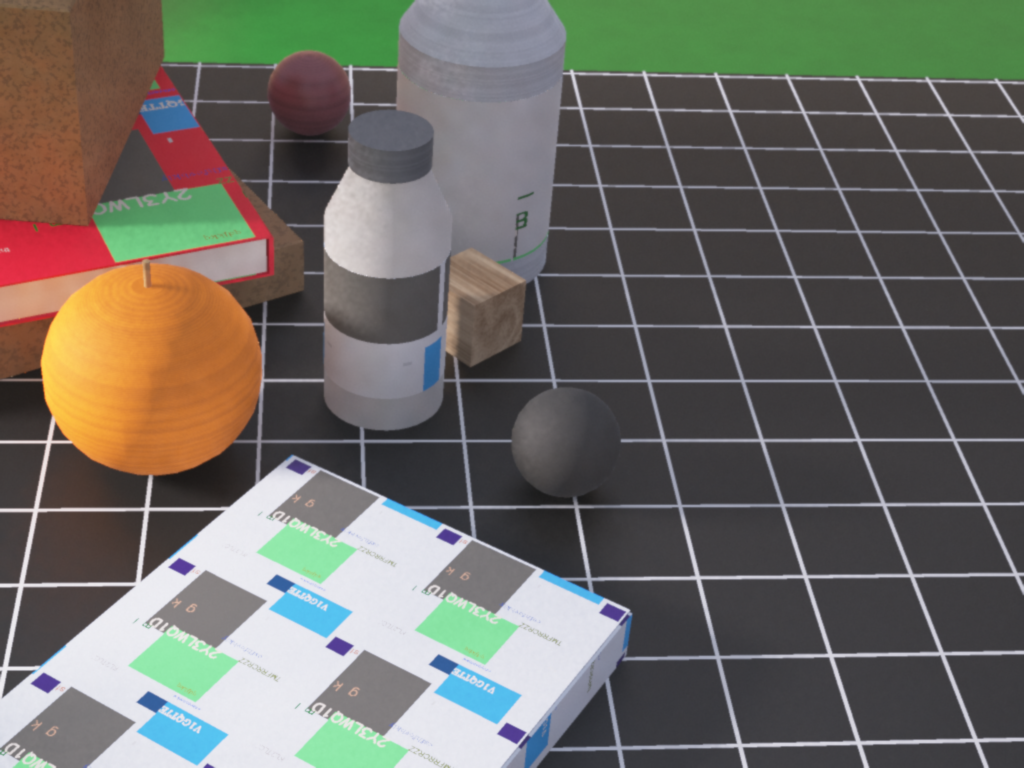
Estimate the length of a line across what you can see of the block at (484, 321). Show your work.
Real size ≈ 4.1 cm
Edge pixels: (483, 359), (488, 258)
Apparent size = √((488 - 483)² + (359 - 258)²) = 101 px
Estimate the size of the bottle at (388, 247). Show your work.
Real size ≈ 12.1 cm
Edge pixels: (388, 110), (388, 429)
Apparent size = 429 - 110 = 319 px
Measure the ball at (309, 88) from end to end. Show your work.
Real size ≈ 3.9 cm
Edge pixels: (309, 51), (309, 134)
Apparent size = 134 - 51 = 83 px
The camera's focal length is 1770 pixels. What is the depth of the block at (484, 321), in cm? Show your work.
Depth = focal length · real size / apparent size = 1770 · 4.1 / 101 = 71.9 cm
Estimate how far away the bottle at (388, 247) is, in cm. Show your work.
Depth = focal length · real size / apparent size = 1770 · 12.1 / 319 = 67.1 cm
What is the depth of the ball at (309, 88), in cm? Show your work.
Depth = focal length · real size / apparent size = 1770 · 3.9 / 83 = 83.2 cm
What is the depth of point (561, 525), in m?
0.634
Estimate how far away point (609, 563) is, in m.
0.619
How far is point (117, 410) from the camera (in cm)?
59.8
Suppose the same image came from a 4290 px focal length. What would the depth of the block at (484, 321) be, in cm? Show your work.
Depth = focal length · real size / apparent size = 4290 · 4.1 / 101 = 174.1 cm
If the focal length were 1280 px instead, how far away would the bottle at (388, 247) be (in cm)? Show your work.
Depth = focal length · real size / apparent size = 1280 · 12.1 / 319 = 48.6 cm
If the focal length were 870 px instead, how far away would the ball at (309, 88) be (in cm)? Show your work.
Depth = focal length · real size / apparent size = 870 · 3.9 / 83 = 40.9 cm
